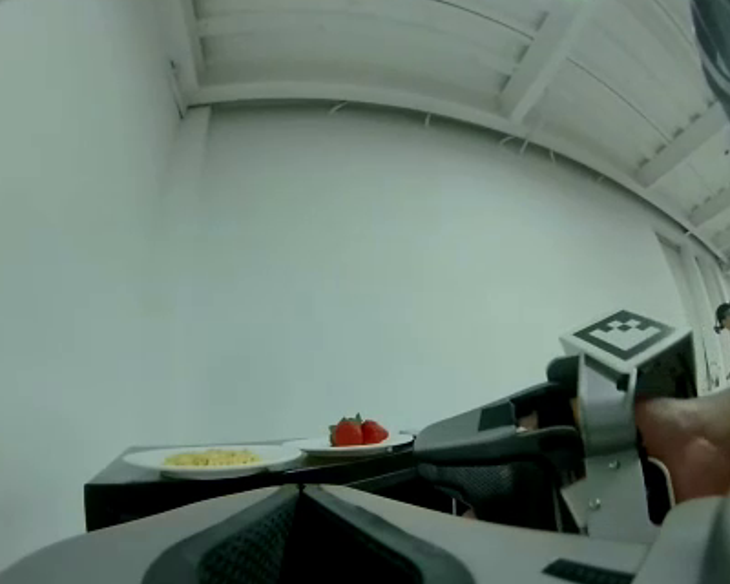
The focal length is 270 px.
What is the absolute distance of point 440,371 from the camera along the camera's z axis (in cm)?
107.6

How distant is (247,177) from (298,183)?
0.229m

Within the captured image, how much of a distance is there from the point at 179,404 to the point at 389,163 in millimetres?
1436

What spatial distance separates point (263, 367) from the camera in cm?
87.0

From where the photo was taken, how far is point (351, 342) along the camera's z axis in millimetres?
1006

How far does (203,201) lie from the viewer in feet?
3.444

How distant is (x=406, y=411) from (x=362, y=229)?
76.1cm

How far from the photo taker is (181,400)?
0.731 meters

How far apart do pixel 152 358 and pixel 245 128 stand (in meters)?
1.211

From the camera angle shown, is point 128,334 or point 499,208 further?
point 499,208

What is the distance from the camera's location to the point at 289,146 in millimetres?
1298

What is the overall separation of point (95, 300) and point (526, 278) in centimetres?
176.8

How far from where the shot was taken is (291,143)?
1312 mm

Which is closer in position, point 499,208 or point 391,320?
point 391,320

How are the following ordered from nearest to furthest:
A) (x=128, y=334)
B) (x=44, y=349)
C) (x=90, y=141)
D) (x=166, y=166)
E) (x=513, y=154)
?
1. (x=44, y=349)
2. (x=90, y=141)
3. (x=128, y=334)
4. (x=166, y=166)
5. (x=513, y=154)

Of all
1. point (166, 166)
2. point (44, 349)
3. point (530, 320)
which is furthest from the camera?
point (530, 320)

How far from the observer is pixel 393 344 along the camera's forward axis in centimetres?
105.5

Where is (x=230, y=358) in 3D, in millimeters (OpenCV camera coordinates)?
(-452, 218, 845)

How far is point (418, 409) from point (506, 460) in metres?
0.927

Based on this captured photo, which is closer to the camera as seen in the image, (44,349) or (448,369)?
(44,349)

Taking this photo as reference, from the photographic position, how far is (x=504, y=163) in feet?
5.753

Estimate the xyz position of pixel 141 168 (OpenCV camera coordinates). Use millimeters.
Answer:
(-767, -495, 790)

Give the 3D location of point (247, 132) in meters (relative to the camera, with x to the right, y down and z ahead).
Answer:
(-0.549, -0.837, 1.276)
